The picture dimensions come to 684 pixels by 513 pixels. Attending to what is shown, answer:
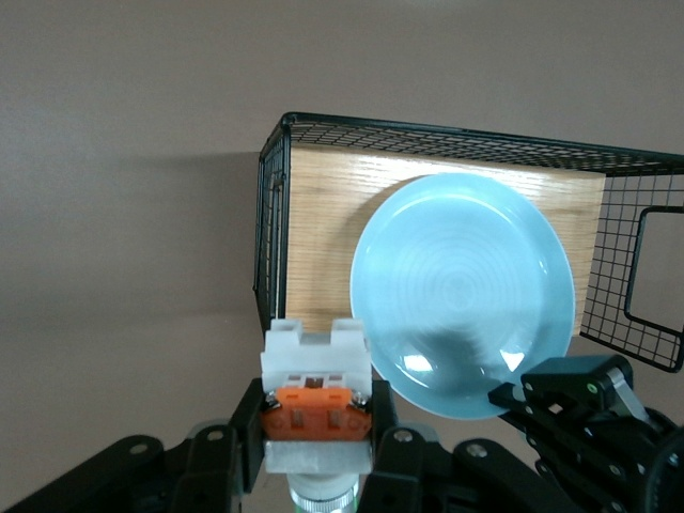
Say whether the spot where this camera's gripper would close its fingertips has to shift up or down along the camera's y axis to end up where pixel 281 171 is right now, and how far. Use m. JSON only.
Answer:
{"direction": "up", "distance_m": 0.111}

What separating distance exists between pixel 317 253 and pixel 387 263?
55 mm

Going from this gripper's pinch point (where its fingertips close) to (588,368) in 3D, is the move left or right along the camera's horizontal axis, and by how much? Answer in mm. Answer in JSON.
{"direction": "right", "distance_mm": 153}

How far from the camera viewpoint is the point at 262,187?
43.7 cm

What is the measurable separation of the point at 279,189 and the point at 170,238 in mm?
242

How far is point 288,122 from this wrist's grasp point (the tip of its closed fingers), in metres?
0.145

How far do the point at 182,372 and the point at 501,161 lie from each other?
398 millimetres

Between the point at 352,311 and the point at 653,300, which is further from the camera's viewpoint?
the point at 653,300

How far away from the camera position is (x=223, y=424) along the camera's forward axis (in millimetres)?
124

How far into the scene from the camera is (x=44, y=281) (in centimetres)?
42.0

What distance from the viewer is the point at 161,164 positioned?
427mm

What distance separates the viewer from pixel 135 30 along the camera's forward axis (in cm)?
40.1

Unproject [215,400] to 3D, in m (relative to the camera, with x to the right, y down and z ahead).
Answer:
(-0.152, 0.163, 0.483)

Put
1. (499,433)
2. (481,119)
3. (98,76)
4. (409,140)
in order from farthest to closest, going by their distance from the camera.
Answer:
(499,433)
(481,119)
(98,76)
(409,140)

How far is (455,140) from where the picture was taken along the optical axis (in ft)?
0.820

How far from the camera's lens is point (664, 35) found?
53.7 cm

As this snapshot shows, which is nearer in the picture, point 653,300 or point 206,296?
point 206,296

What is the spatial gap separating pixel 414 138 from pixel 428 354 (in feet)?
0.577

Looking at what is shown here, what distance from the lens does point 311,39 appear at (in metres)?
0.439

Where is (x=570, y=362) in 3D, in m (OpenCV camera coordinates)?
(0.142, 0.064, 0.260)

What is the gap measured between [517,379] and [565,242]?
0.131m

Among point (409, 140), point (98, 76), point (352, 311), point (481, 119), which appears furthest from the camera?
point (481, 119)

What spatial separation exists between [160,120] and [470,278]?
1.117ft

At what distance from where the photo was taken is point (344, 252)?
32.5 cm

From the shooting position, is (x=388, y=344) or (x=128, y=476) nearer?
(x=128, y=476)

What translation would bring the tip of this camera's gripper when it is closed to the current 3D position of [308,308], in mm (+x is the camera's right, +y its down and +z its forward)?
(-19, -25, 162)

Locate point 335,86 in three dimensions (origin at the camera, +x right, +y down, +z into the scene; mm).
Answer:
(-11, -192, 452)
